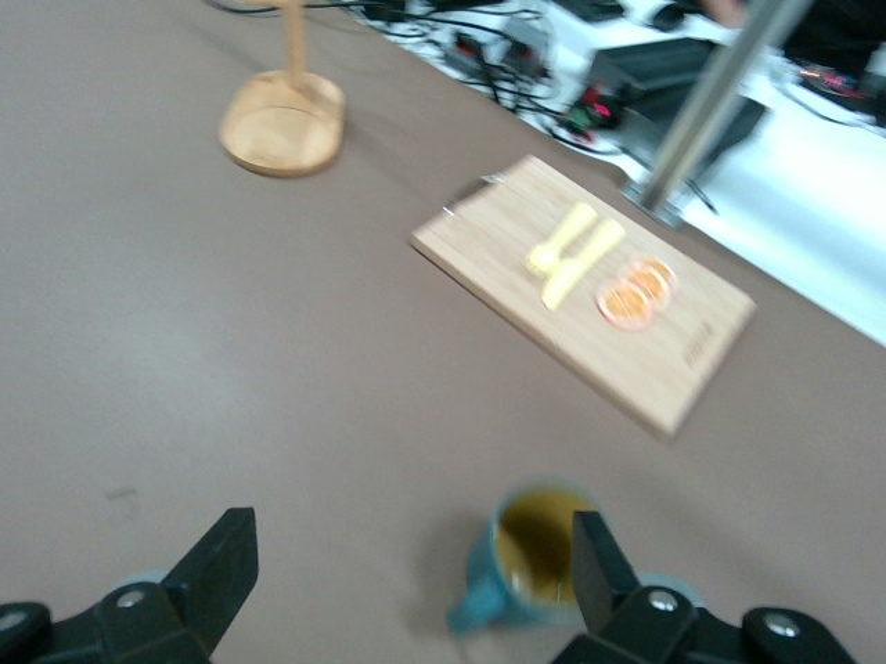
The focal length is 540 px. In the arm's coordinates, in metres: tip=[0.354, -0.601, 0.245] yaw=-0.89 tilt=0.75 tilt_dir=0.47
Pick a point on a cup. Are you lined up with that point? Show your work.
Cup: pixel (521, 559)
Where the gripper would land if lowered vertically: (367, 647)
Offset right in the image ≈ 0.111 m
Offset up in the image ≈ 0.057 m
Image right, in the arm's axes = (cos(yaw), sin(yaw)) = (cos(-0.89), sin(-0.89)) = (0.629, -0.777)
Image up, in the arm's axes = (-sin(yaw), cos(yaw)) = (0.777, 0.629)
Move = offset right × image right + offset up × image up = 0.111 × (0.629, -0.777) + 0.057 × (0.777, 0.629) = (0.114, -0.050) m
Goal = tip + move = (0.354, -0.601) + (0.114, -0.050) = (0.468, -0.651) m
Length of the move = √(0.114² + (-0.050)²) = 0.124 m
Lined up (within 0.02 m)? 0.124 ≥ 0.02, so no
